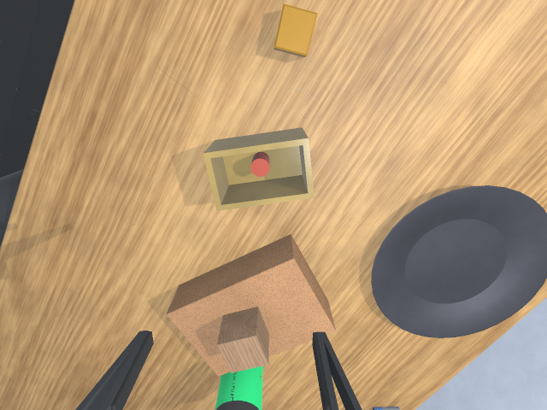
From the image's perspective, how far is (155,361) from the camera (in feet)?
1.60

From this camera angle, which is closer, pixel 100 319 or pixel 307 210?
pixel 307 210

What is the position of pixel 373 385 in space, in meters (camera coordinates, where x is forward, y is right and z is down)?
(0.513, 0.167, 0.303)

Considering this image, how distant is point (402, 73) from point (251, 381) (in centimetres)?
42.1

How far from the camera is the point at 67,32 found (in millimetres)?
311

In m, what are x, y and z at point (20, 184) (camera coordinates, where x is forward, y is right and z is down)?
(0.373, -0.307, -0.025)

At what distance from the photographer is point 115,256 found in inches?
16.27

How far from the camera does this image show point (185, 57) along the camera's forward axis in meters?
0.32

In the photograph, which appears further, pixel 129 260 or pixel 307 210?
pixel 129 260

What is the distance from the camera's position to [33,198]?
14.97 inches

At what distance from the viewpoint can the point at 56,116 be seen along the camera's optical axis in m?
0.34

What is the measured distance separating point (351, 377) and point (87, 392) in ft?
1.45

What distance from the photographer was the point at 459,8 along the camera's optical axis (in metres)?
0.30

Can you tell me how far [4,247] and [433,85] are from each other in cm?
56.7

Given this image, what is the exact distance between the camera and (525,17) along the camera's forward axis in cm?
30.7

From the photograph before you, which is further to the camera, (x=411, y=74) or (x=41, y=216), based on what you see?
(x=41, y=216)

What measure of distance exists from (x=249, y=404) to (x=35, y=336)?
1.141 ft
